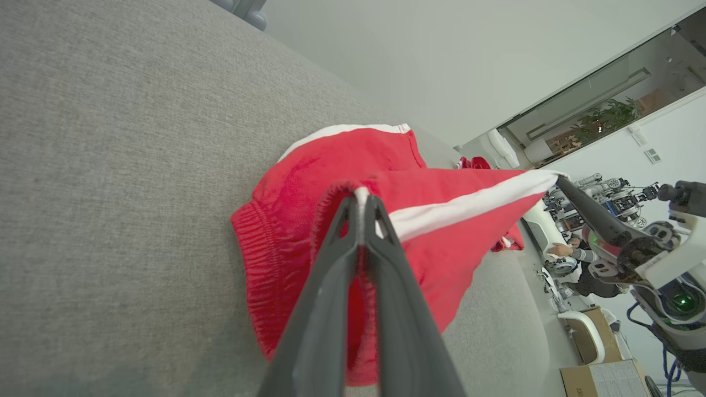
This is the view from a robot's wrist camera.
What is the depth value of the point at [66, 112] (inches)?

4.9 in

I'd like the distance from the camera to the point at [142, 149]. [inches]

5.6 in

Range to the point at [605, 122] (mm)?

3469 mm

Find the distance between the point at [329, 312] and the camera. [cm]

6.1 cm

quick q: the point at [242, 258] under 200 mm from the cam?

Yes

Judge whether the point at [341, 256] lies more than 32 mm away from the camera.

Yes

